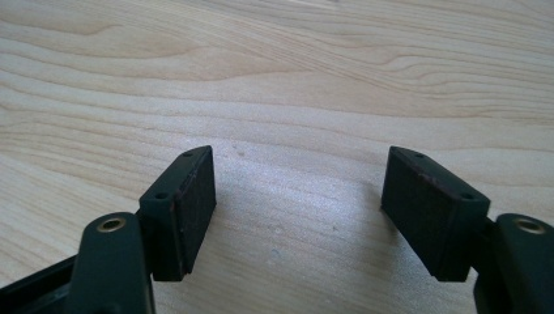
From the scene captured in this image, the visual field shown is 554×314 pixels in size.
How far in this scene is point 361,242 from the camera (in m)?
0.10

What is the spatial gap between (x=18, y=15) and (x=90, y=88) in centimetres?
7.8

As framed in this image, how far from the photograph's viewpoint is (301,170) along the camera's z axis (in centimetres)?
11.1

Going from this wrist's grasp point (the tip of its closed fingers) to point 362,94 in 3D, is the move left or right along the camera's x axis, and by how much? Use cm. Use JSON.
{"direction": "right", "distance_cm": 3.1}

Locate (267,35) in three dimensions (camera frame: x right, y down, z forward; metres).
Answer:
(-0.005, -0.064, 0.149)

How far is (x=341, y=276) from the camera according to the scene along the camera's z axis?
92mm

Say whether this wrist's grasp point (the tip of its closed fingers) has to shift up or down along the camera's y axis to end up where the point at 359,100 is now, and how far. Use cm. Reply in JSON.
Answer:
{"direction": "up", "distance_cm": 3.2}

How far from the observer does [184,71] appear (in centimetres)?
13.7

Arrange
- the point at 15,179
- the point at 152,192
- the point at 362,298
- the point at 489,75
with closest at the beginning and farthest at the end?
the point at 152,192 < the point at 362,298 < the point at 15,179 < the point at 489,75

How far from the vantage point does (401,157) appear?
0.08 meters

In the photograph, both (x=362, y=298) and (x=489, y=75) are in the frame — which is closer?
(x=362, y=298)

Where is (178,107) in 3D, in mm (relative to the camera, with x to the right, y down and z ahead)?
(-44, -22, 126)

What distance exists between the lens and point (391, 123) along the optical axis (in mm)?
122

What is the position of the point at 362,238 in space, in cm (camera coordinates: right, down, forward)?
(3.0, 2.8, 9.8)

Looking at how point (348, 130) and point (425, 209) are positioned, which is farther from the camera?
point (348, 130)

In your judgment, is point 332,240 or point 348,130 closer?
point 332,240

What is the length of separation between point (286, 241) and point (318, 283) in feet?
0.05

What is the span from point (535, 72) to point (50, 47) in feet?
0.80

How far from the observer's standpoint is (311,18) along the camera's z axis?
0.16 meters

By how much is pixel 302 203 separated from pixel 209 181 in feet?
0.12

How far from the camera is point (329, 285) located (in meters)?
0.09

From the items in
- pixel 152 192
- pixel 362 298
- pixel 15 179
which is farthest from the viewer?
pixel 15 179

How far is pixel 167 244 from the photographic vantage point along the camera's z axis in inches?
2.43

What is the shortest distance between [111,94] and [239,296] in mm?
105

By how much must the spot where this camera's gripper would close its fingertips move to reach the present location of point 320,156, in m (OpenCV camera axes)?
(0.009, -0.007, 0.002)

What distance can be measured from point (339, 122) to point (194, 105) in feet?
0.21

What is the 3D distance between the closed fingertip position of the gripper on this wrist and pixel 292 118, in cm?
2.6
